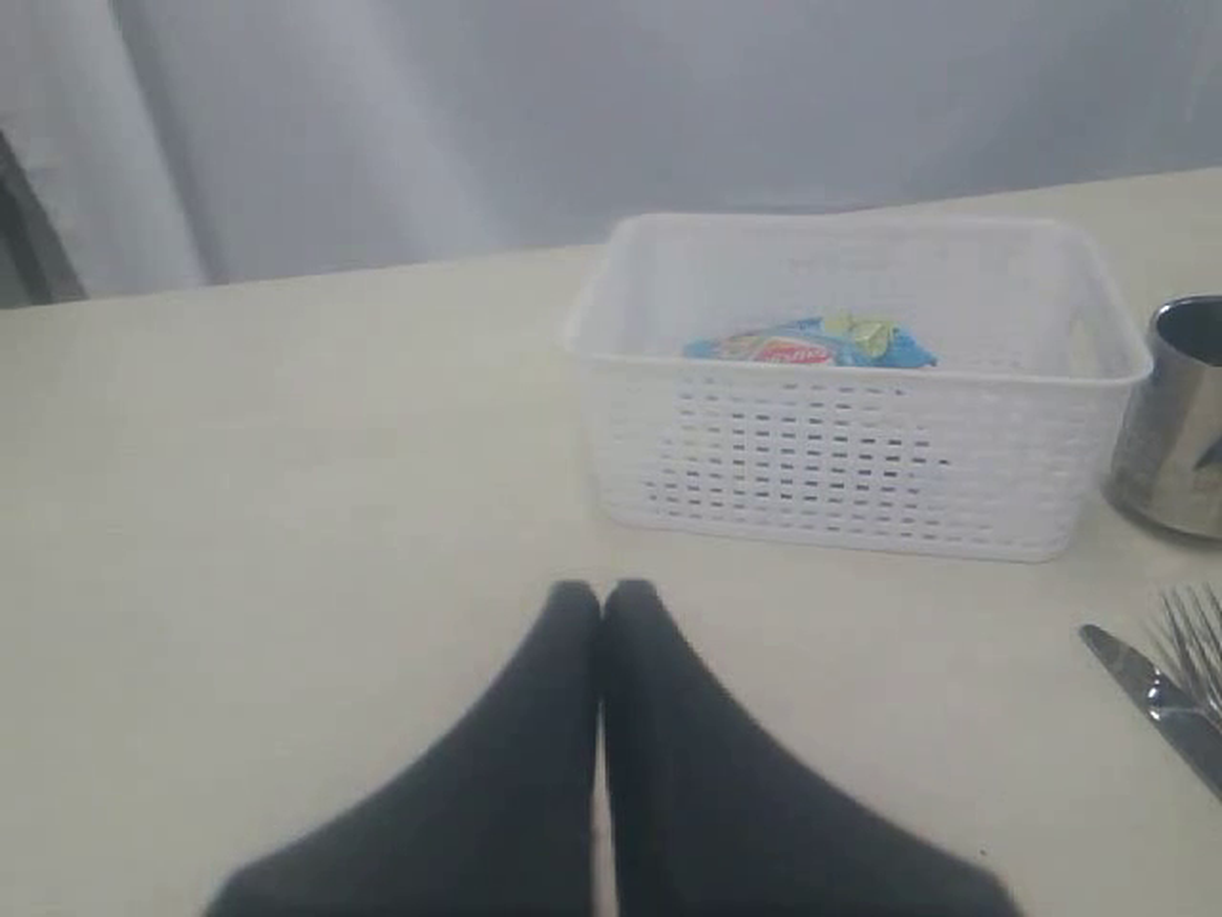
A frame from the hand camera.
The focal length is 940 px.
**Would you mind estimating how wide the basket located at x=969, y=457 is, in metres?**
It measures about 0.191 metres.

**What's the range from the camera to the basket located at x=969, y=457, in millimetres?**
The basket located at x=969, y=457 sits about 350 millimetres away.

